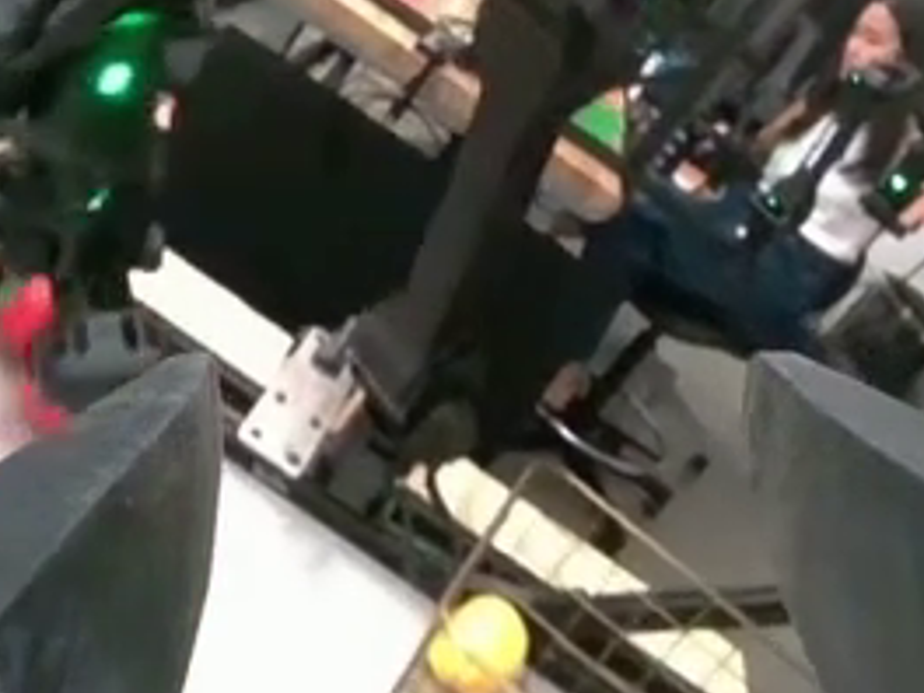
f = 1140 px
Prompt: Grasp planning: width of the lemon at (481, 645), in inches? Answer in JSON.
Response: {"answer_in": 2.4}

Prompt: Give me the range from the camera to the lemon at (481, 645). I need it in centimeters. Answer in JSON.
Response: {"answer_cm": 63.3}

